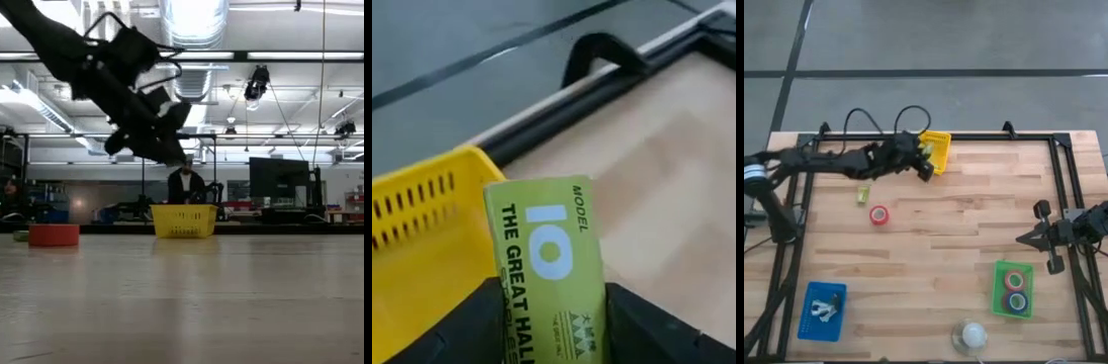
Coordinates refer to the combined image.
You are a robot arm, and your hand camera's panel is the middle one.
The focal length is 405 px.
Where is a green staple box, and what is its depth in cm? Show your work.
Pixel: (546, 281)
Edges: (502, 286), (603, 275)
Size in the image = sqrt((603 - 502)**2 + (286 - 275)**2) = 102 px
Real size ~ 2.5 cm
Depth = focal length * real size / size in the image = 405 * 2.5 / 102 = 9.9 cm
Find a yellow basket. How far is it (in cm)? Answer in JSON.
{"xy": [391, 237], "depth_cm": 28.0}
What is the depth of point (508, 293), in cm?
9.8
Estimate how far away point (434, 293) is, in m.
0.274
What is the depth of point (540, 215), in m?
0.103
